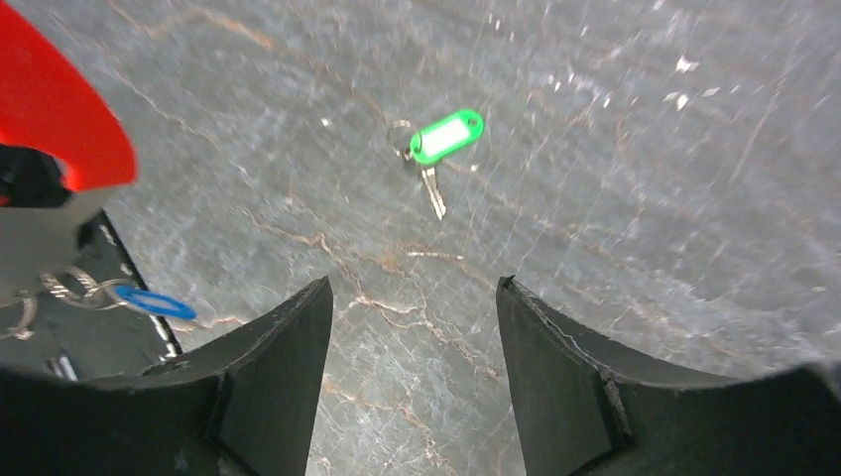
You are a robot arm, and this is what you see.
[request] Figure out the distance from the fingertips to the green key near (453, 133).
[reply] 5.8 inches
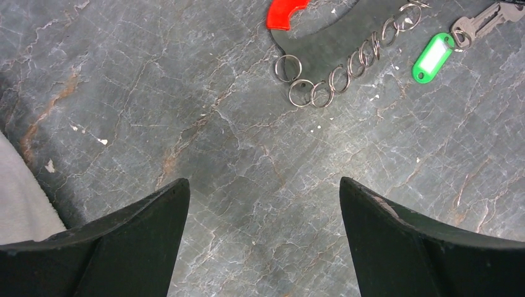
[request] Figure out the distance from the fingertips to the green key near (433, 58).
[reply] 8.1 inches
